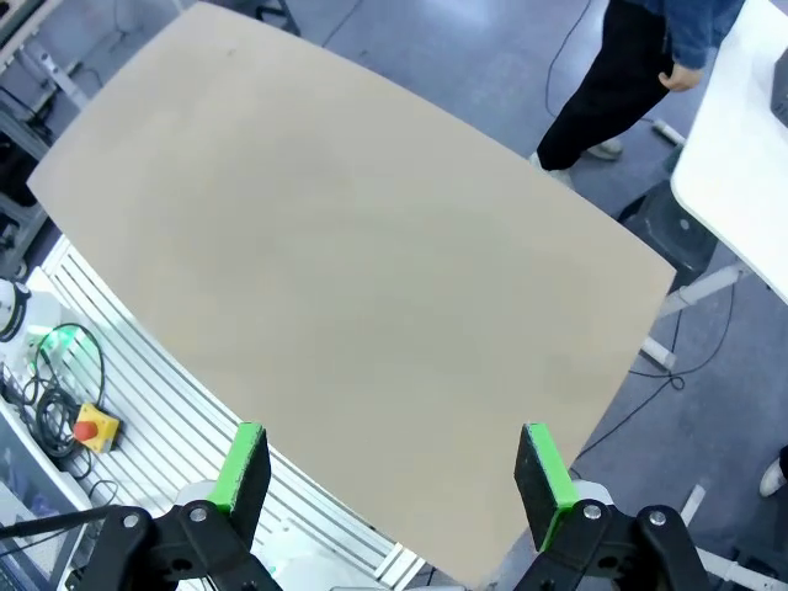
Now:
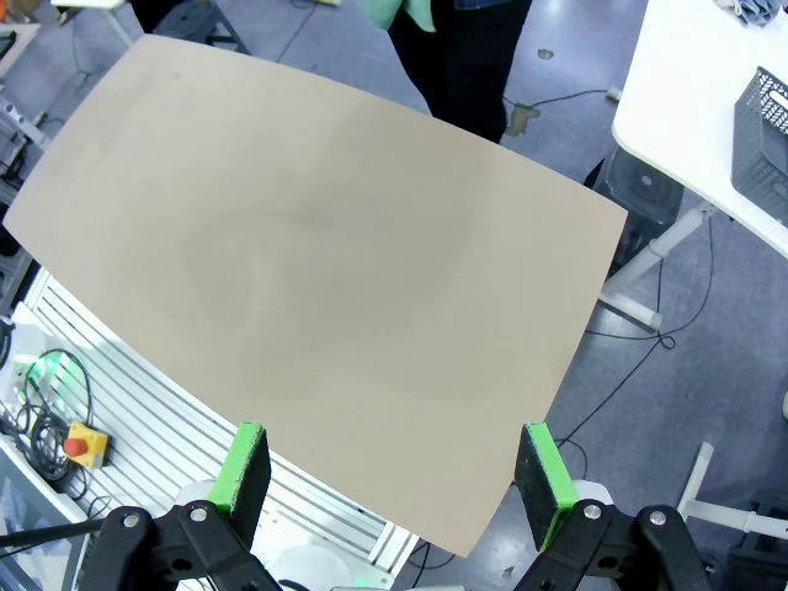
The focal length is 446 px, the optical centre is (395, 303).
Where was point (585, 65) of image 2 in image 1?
hidden
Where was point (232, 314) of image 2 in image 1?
[270, 323]
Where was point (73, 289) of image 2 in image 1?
[98, 269]
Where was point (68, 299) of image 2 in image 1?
[89, 272]
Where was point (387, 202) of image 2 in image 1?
[444, 228]
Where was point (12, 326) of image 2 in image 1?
[28, 295]
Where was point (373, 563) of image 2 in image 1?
[378, 579]
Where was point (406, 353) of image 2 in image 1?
[446, 389]
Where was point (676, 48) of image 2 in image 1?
[740, 103]
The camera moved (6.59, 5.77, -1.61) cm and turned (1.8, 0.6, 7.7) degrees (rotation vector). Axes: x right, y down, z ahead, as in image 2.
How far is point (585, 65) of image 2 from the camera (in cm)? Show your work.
Same point in image 1: hidden, so can't triangulate
Depth ≈ 184.8 cm
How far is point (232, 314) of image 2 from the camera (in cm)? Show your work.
Same point in image 1: (270, 323)
Lens distortion: too large to triangulate
Depth ≈ 65.5 cm
